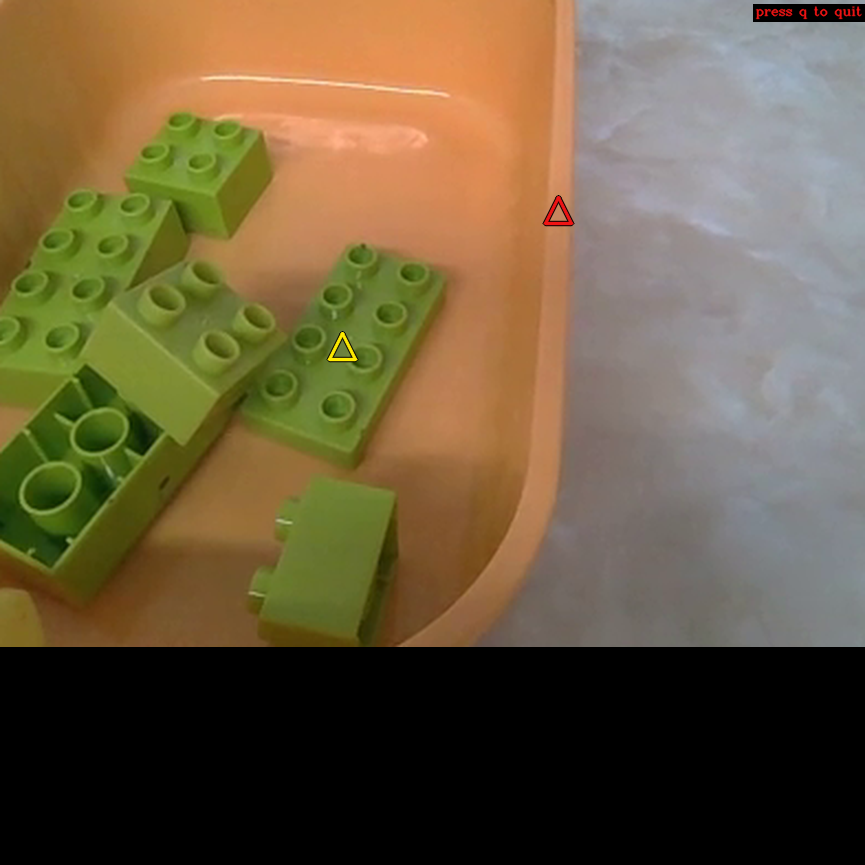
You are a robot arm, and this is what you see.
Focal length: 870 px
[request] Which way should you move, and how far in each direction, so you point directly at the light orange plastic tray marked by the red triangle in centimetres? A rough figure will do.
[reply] Adjust 2 centimetres right and 1 centimetre up.
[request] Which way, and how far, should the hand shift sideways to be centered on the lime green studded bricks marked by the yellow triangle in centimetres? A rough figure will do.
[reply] About 3 centimetres left.
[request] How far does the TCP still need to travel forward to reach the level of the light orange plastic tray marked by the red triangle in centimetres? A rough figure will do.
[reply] Something like 11 centimetres.
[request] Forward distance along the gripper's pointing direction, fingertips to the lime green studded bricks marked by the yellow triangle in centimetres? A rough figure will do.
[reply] Close to 14 centimetres.
